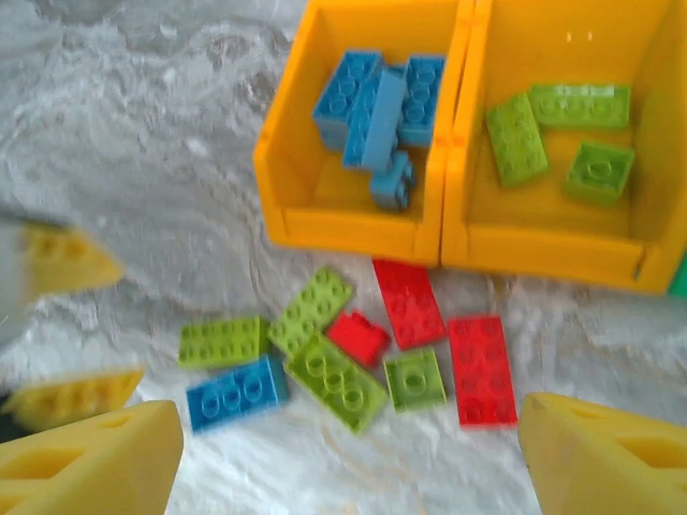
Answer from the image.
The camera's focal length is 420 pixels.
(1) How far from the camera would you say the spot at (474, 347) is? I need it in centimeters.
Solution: 24.9 cm.
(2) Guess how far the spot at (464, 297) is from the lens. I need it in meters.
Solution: 0.279 m.
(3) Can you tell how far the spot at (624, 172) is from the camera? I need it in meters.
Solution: 0.254 m.
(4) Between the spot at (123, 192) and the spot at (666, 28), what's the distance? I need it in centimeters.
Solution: 43.5 cm.
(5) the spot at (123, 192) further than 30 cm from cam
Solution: Yes.
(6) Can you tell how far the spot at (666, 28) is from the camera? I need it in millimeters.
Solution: 245 mm.
